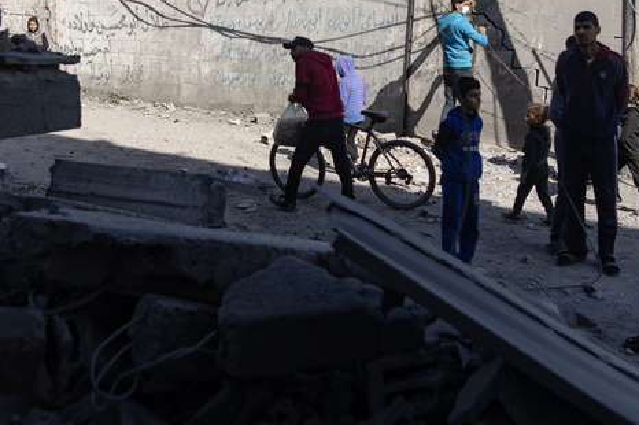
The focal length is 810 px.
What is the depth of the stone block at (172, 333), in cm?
280.7
